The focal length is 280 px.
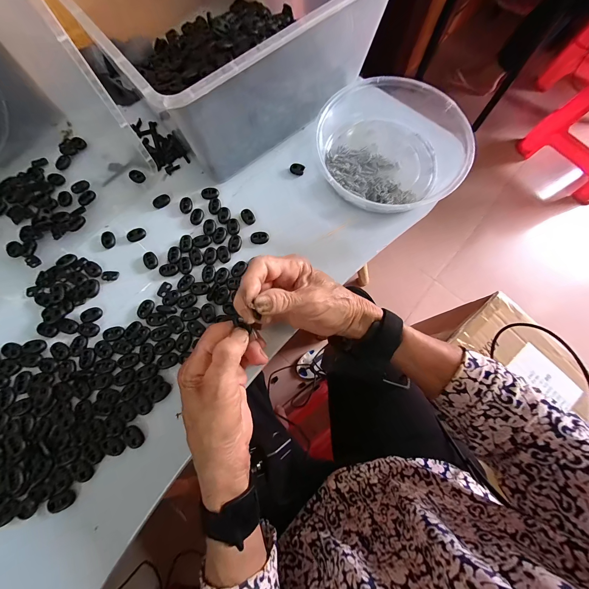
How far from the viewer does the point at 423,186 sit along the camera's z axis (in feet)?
1.194

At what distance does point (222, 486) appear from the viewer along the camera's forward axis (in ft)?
0.705

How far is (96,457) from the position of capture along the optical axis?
0.866 ft

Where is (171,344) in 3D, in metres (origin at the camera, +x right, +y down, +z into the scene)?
(-0.134, 0.055, 0.303)

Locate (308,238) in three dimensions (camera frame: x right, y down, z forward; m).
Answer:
(0.018, -0.069, 0.344)

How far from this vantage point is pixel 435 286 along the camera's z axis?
41.62 inches

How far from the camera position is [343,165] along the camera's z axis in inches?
14.41

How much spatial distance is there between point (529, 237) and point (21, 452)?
215.8cm

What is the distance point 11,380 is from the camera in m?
0.283

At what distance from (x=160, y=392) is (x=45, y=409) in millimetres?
111

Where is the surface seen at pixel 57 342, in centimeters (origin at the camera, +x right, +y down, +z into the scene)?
(-25.6, 5.2, 30.0)

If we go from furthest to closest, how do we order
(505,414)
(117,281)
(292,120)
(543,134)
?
1. (543,134)
2. (292,120)
3. (117,281)
4. (505,414)

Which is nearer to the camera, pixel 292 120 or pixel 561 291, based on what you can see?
pixel 292 120

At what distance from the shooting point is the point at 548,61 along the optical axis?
4.441ft

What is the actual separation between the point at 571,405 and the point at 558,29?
5.436ft

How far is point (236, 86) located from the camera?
0.254 meters

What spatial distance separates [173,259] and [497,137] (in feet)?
5.951

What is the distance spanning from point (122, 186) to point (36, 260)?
13.1 centimetres

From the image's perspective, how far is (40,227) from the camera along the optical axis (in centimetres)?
33.3

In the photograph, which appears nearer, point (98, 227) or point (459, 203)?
point (98, 227)

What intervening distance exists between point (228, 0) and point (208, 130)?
0.332 m

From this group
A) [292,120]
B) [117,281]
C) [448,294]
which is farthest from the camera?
[448,294]

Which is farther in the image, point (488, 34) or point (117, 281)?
point (488, 34)
